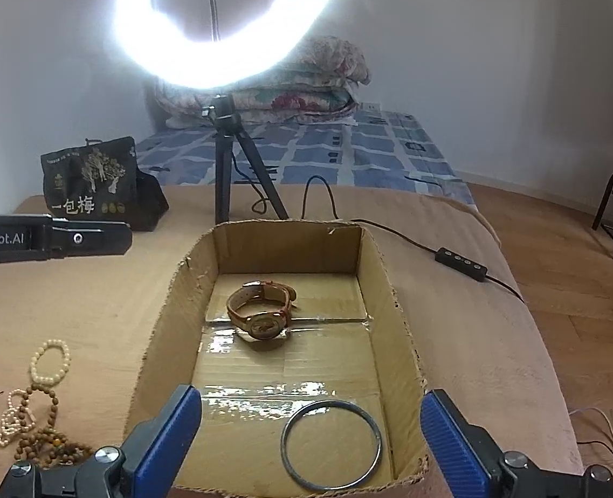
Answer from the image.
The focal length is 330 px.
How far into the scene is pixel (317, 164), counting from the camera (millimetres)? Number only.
737
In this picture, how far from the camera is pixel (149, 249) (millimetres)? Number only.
422
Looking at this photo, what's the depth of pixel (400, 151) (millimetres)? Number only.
868
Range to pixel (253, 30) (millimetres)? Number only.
283
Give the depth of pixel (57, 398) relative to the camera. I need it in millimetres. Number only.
219
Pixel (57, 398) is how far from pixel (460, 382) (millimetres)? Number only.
368
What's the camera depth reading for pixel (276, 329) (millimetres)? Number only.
279
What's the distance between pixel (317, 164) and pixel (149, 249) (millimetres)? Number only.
439
